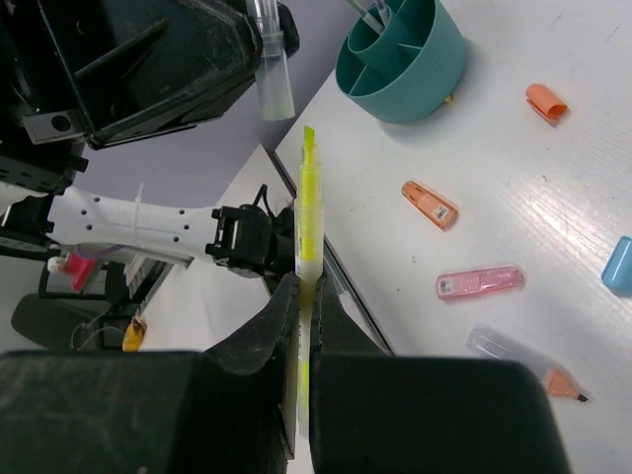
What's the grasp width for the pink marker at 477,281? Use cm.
2.4 centimetres
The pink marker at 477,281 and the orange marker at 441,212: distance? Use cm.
8.9 centimetres
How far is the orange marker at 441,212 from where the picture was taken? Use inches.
17.1 inches
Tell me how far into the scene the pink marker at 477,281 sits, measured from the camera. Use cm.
38.5 centimetres
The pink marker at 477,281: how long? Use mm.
83 millimetres
